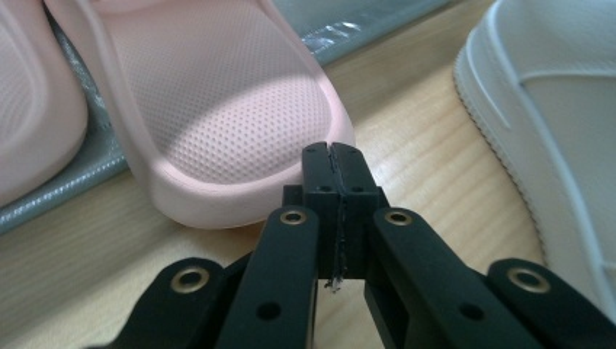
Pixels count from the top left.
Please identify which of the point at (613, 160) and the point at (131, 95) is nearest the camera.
The point at (613, 160).

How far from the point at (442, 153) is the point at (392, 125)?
2.9 cm.

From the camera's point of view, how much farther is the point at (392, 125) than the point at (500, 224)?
2.5 cm.

